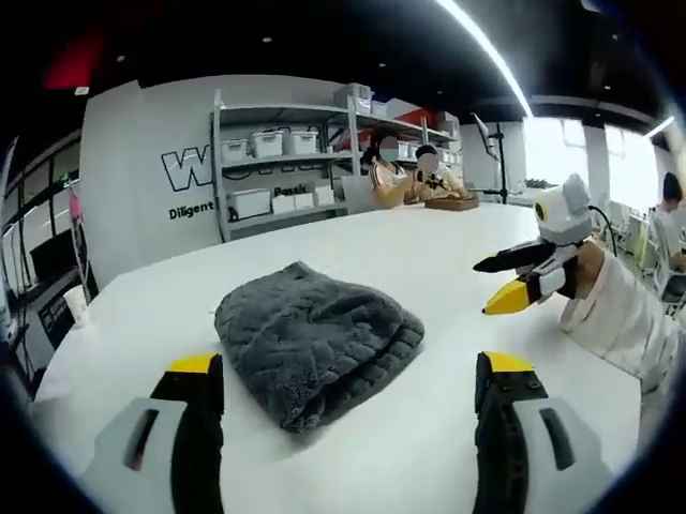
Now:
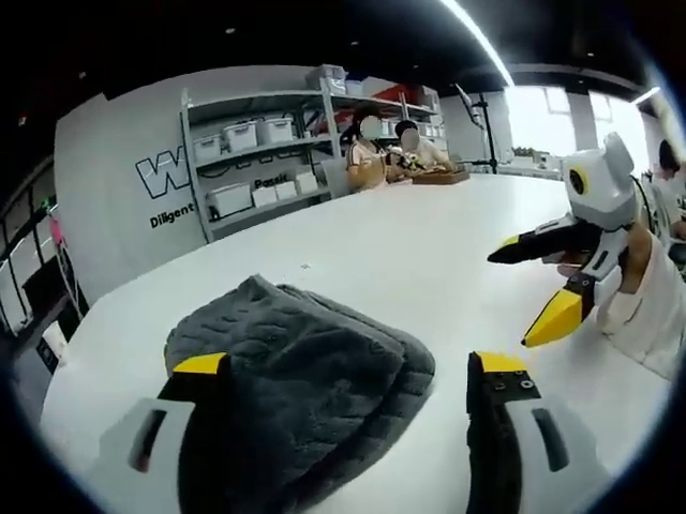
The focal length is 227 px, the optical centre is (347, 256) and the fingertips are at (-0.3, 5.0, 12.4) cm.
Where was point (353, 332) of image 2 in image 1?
[372, 294]
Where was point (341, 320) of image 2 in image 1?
[364, 289]
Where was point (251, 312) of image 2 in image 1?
[295, 285]
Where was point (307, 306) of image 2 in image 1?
[339, 282]
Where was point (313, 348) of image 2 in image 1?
[343, 304]
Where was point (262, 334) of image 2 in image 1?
[308, 296]
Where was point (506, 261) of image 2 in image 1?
[487, 271]
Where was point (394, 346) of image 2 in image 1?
[399, 307]
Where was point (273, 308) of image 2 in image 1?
[313, 283]
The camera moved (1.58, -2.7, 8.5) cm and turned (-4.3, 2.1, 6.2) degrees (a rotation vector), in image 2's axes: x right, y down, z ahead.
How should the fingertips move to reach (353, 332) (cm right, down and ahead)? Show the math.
Match in image 1: (372, 294)
Lens distortion: small
With the camera's turn undone = (372, 294) rotated by (4.3, -2.1, -6.2) degrees = (366, 274)
Disparity in y = 274 − 332 = -58 px
Pixels from centre = 274 − 256 = 18 px
Depth = (focal length × move down − pixels from centre × move ahead) ÷ disparity = (227 × (-2.7) − 18 × 8.5) ÷ (-58) = (-612.9 − 153) ÷ (-58) = -765.9 ÷ (-58) = 13.2 cm
Right of the camera ≈ 0.3 cm
Down from the camera ≈ 4.6 cm
From the fingertips = (right, down, depth) − fingertips = (0.3, 4.6, 13.2) − (-0.3, 5.0, 12.4) = (0.6, -0.4, 0.8) cm
Would the fingertips close on that exact spot? maybe
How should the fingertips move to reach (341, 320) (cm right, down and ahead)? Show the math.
Match in image 1: (364, 289)
Lens distortion: small
With the camera's turn undone = (364, 289) rotated by (4.3, -2.1, -6.2) degrees = (358, 270)
Disparity in y = 270 − 320 = -50 px
Pixels from centre = 270 − 256 = 14 px
Depth = (focal length × move down − pixels from centre × move ahead) ÷ disparity = (227 × (-2.7) − 14 × 8.5) ÷ (-50) = (-612.9 − 119) ÷ (-50) = -731.9 ÷ (-50) = 14.6 cm
Right of the camera ≈ -0.4 cm
Down from the camera ≈ 4.3 cm
From the fingertips = (right, down, depth) − fingertips = (-0.4, 4.3, 14.6) − (-0.3, 5.0, 12.4) = (-0.1, -0.7, 2.2) cm
Would the fingertips close on that exact spot? no
